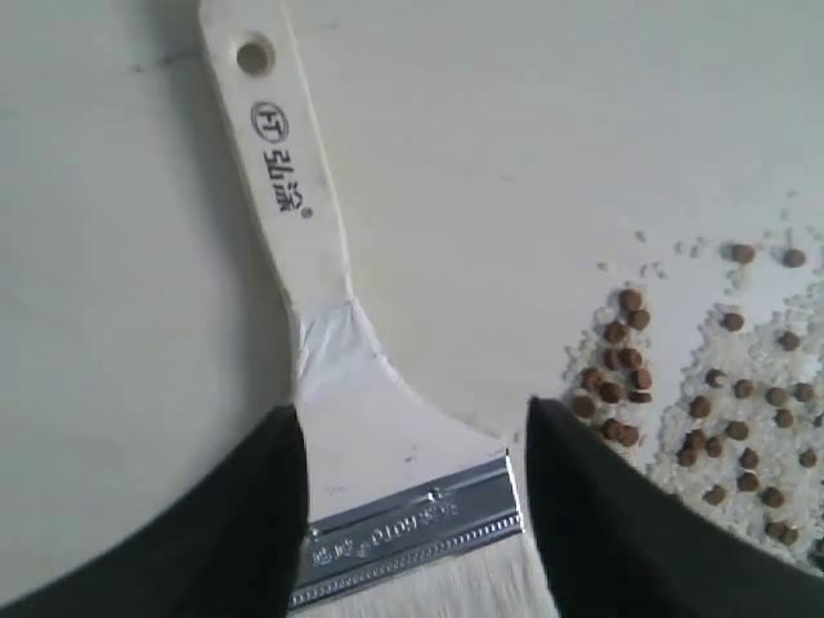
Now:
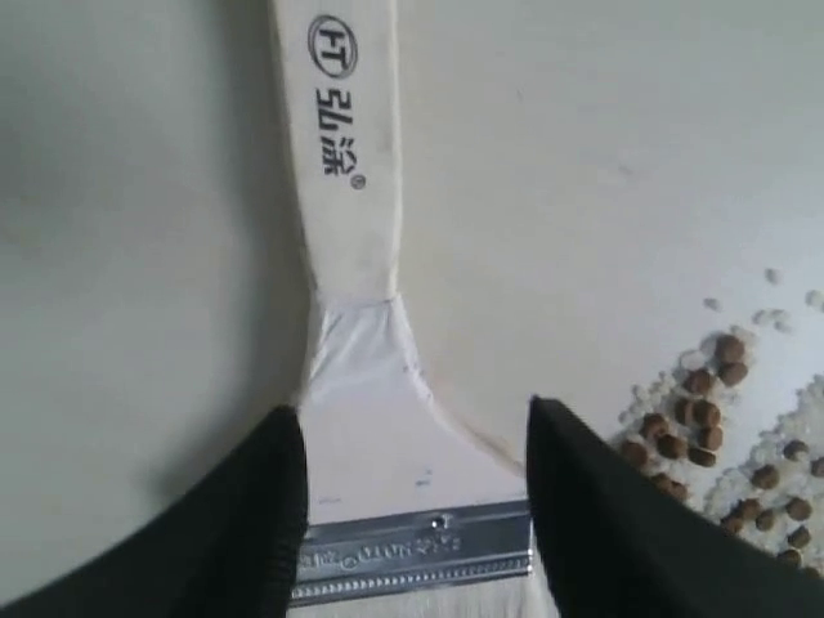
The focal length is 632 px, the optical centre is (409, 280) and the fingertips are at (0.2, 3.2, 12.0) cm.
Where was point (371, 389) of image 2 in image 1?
[350, 378]
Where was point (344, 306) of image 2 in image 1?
[315, 312]
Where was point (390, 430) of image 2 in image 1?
[374, 414]
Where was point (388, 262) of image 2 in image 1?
[342, 271]
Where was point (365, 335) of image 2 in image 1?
[336, 332]
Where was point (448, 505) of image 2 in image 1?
[438, 476]
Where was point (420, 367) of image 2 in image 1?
[386, 354]
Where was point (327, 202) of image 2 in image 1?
[286, 233]
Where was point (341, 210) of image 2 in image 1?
[298, 237]
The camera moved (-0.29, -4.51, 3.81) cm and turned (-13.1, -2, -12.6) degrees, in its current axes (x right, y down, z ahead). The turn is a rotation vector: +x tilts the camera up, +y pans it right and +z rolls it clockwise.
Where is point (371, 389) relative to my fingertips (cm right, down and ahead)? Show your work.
Same point in image 1: (350, 378)
Lens distortion: small
Corrected for the turn = (350, 378) rotated by (13.1, 2, 12.6) degrees = (368, 221)
Disparity in y = 221 - 389 = -168 px
Pixels from centre = 221 - 280 = -59 px
Depth = (focal length * move down - pixels from centre * move ahead) / disparity = (632 * (-4.51) - (-59) * 3.81) / (-168) = (-2850.32 - (-224.79)) / (-168) = -2625.53 / (-168) = 15.6 cm
Right of the camera = (x - centre x) * depth / focal length = (371 - 409) * 15.6 / 632 = -0.9 cm
Down from the camera = (y - centre y) * depth / focal length = (389 - 280) * 15.6 / 632 = 2.7 cm
From the fingertips = (right, down, depth) - fingertips = (-0.9, 2.7, 15.6) - (0.2, 3.2, 12.0) = (-1.1, -0.5, 3.6) cm
Between the fingers? no
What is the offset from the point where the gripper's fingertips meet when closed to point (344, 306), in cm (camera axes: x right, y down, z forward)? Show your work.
Same point in image 1: (315, 312)
Lens distortion: small
Corrected for the turn = (315, 312) rotated by (13.1, 2, 12.6) degrees = (347, 148)
Disparity in y = 148 - 306 = -158 px
Pixels from centre = 148 - 280 = -132 px
Depth = (focal length * move down - pixels from centre * move ahead) / disparity = (632 * (-4.51) - (-132) * 3.81) / (-158) = (-2850.32 - (-502.92)) / (-158) = -2347.4 / (-158) = 14.9 cm
Right of the camera = (x - centre x) * depth / focal length = (344 - 409) * 14.9 / 632 = -1.5 cm
Down from the camera = (y - centre y) * depth / focal length = (306 - 280) * 14.9 / 632 = 0.6 cm
From the fingertips = (right, down, depth) - fingertips = (-1.5, 0.6, 14.9) - (0.2, 3.2, 12.0) = (-1.7, -2.6, 2.9) cm
Between the fingers? no
